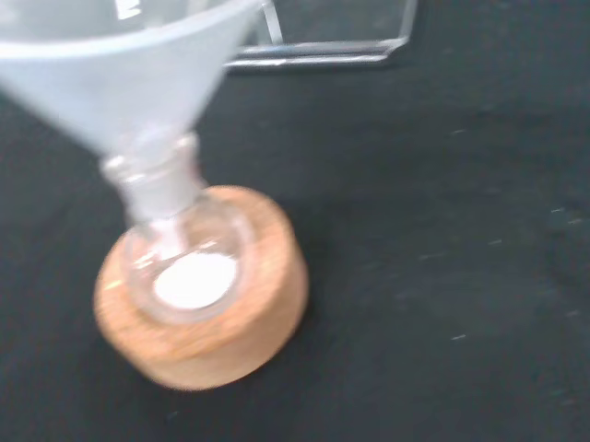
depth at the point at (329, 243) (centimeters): 25.0
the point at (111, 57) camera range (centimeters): 10.6
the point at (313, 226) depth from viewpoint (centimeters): 25.7
